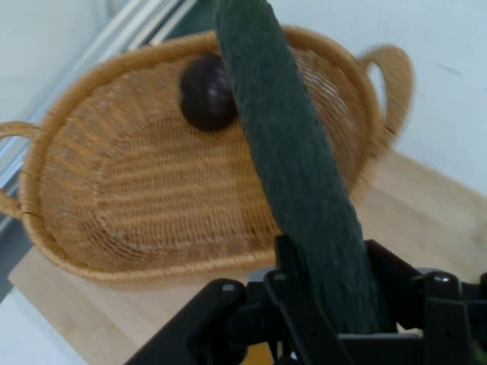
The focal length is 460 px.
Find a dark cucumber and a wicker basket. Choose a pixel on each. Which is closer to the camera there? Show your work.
Dark cucumber: pixel (313, 211), depth ≈ 16.7 cm
Wicker basket: pixel (132, 195), depth ≈ 51.4 cm
Compare the depths: 16.7 < 51.4
Closer to the camera: dark cucumber
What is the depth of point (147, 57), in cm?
51.7
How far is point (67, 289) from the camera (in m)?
0.492
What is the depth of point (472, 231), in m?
0.414
